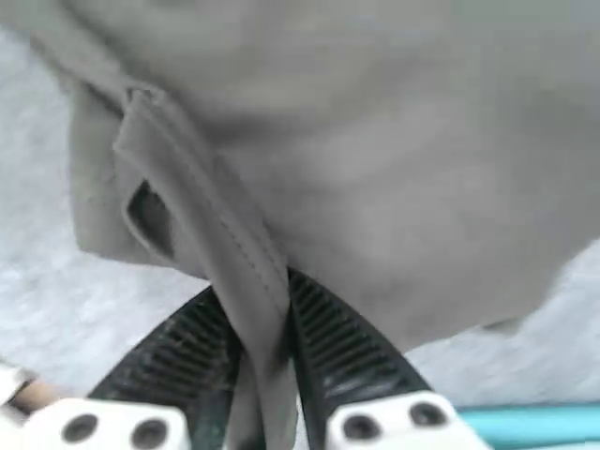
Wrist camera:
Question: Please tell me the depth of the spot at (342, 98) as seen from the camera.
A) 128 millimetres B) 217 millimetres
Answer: A

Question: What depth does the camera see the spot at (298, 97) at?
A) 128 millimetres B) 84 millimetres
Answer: A

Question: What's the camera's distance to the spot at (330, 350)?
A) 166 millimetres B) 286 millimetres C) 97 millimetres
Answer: C

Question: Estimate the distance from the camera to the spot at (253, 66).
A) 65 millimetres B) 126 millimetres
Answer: B

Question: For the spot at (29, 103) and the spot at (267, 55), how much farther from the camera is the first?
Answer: 22 millimetres

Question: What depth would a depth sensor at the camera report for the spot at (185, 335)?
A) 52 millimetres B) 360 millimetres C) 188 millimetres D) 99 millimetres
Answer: D

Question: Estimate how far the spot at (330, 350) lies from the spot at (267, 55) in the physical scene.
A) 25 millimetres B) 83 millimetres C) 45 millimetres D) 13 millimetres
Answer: B

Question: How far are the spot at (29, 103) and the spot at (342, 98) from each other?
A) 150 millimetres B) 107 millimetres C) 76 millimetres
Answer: B

